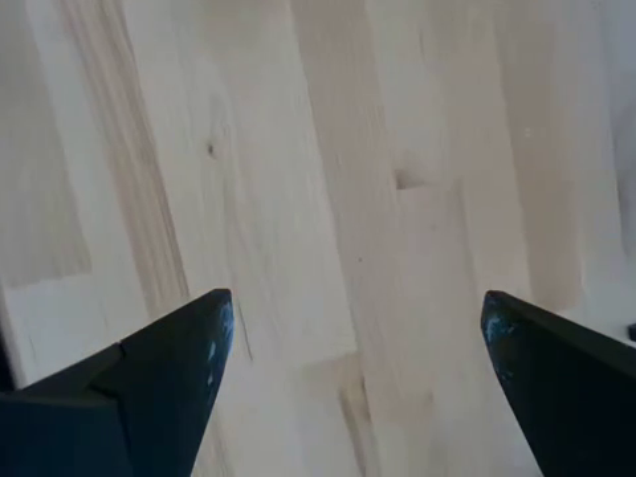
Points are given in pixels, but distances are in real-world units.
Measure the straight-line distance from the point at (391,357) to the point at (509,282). About 10.4cm.
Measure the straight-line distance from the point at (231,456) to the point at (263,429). About 2.4cm.
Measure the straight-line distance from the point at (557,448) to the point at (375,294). About 20.3cm.
